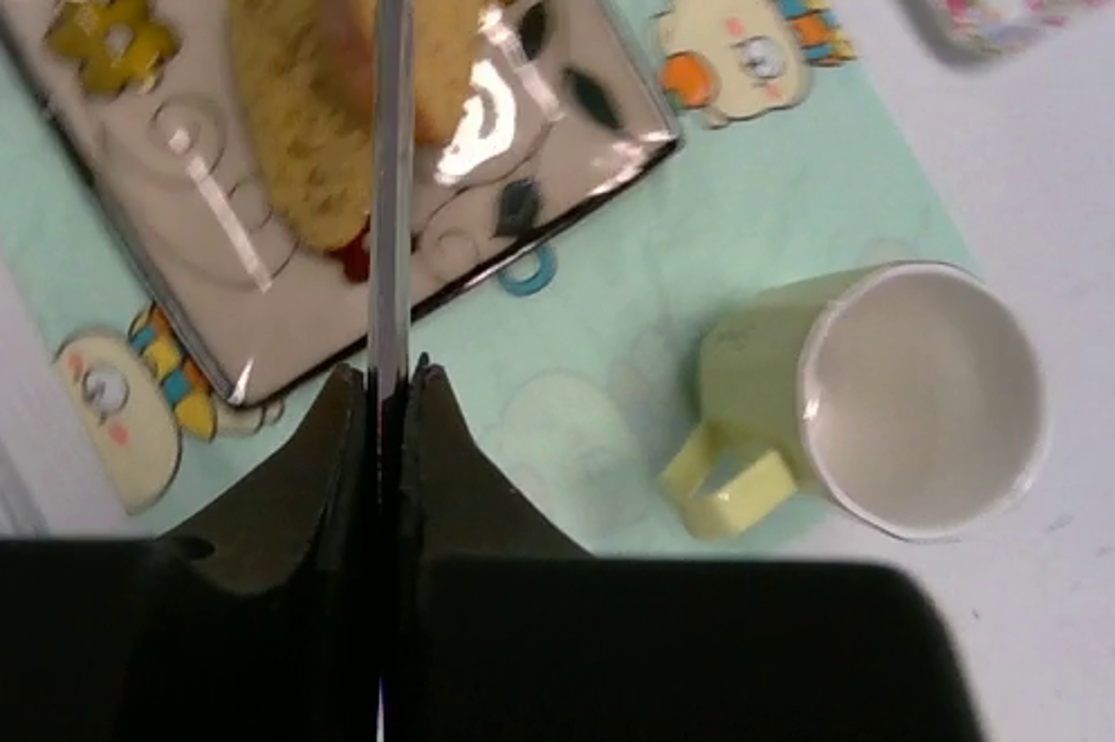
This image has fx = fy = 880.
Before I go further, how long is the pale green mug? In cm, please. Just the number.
11.2
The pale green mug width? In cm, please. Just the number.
7.6
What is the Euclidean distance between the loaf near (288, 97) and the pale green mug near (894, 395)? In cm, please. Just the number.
23.0
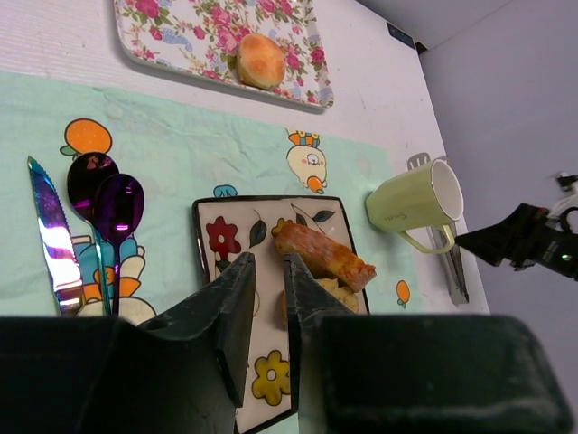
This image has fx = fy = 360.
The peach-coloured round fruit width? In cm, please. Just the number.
6.2
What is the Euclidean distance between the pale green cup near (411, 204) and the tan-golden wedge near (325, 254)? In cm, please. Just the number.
16.0
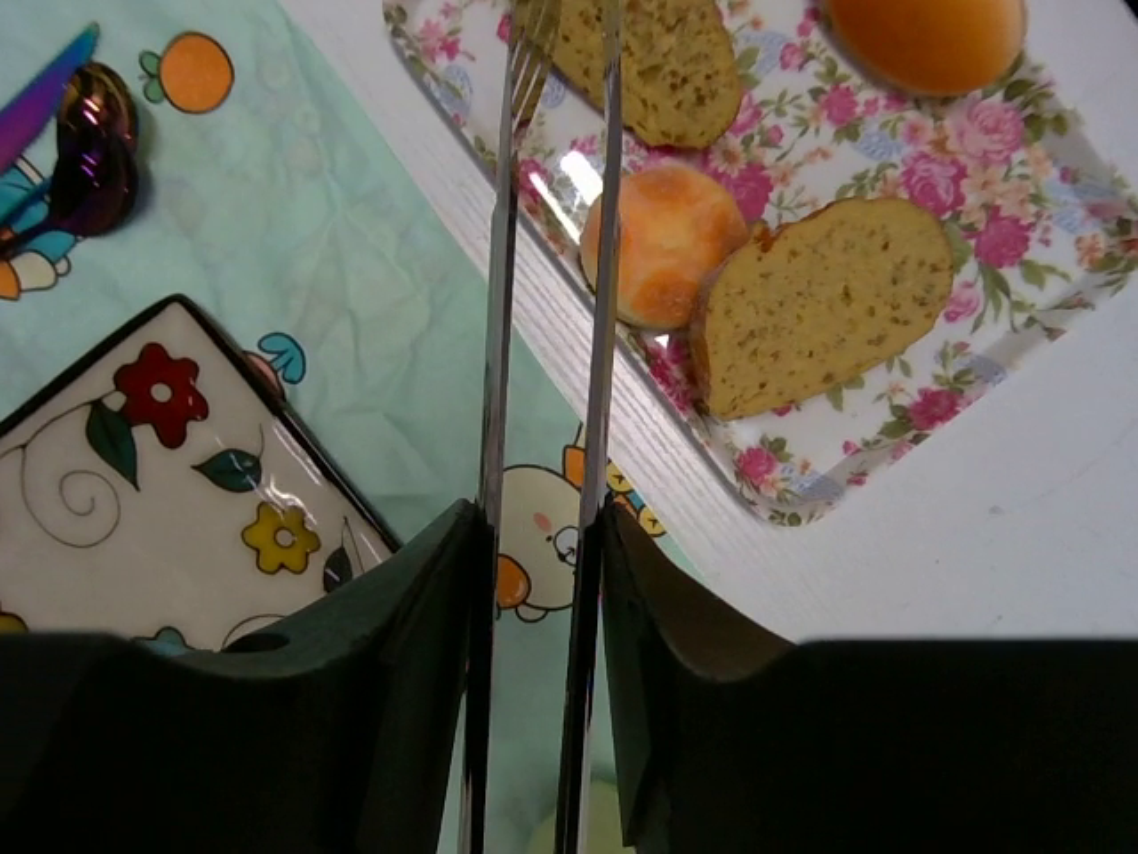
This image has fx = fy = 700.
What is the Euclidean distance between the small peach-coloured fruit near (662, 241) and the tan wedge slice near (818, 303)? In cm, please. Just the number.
6.5
